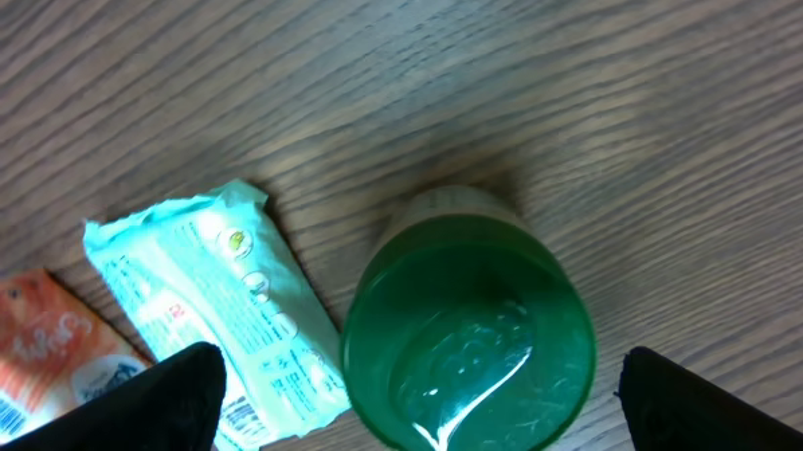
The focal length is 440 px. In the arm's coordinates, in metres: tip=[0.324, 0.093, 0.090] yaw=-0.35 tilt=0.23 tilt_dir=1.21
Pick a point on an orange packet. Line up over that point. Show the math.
Orange packet: pixel (67, 357)
Spot straight below the gripper: (425, 337)
Error right in the picture ≈ -0.146 m
Error up in the picture ≈ -0.043 m
Picture right, in the arm's axes = (cos(yaw), sin(yaw)) = (cos(-0.35), sin(-0.35)) = (0.939, -0.343)
Picture up, in the arm's axes = (-sin(yaw), cos(yaw)) = (0.343, 0.939)
Move = error right × picture right + error up × picture up = -0.146 × (0.939, -0.343) + (-0.043) × (0.343, 0.939) = (-0.152, 0.010) m
Goal = tip + move = (0.324, 0.093) + (-0.152, 0.010) = (0.172, 0.103) m
Length of the move = √((-0.152)² + 0.010²) = 0.152 m
Lined up already (within 0.02 m)? 0.152 ≥ 0.02, so no
